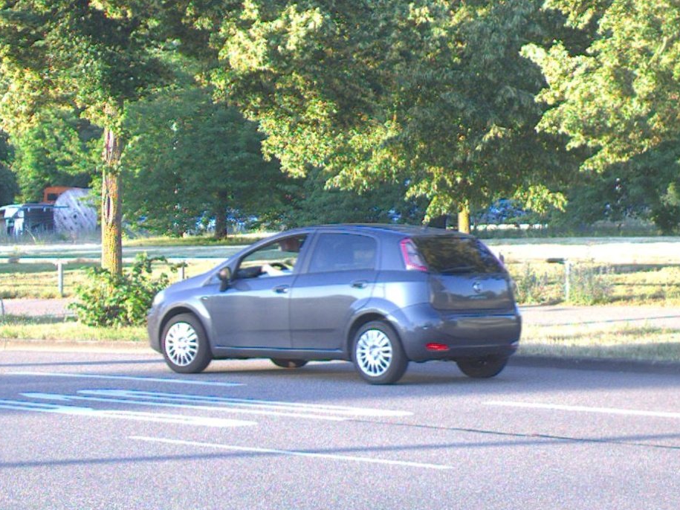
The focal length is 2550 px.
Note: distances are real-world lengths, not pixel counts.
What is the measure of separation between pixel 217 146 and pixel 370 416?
192 feet

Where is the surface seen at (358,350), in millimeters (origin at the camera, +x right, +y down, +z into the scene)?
(176, 883, 23752)

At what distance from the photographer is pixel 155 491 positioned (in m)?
14.2

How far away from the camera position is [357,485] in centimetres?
1445

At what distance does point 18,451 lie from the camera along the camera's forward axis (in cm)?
1647

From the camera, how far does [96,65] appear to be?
3347 centimetres

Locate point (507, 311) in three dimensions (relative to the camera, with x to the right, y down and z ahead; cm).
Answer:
(152, 51, 2314)

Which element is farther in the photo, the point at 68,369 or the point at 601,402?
the point at 68,369

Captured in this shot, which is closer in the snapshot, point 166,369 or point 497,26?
point 166,369

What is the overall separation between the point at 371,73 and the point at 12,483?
19500mm

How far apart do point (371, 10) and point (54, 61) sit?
173 inches

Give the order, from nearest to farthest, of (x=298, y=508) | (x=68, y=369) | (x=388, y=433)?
(x=298, y=508)
(x=388, y=433)
(x=68, y=369)

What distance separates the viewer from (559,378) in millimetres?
24217

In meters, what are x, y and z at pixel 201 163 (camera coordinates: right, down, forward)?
(-4.23, -2.79, 77.83)

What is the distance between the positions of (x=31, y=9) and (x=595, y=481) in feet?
65.2

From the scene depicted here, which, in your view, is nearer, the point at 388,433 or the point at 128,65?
the point at 388,433

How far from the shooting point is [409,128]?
34336mm

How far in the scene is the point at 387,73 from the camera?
111ft

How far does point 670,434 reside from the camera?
59.8ft

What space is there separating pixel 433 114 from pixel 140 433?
24.0 m

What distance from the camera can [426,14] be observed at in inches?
1296

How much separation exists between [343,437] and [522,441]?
125 cm

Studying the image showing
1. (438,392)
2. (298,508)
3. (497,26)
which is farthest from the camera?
(497,26)
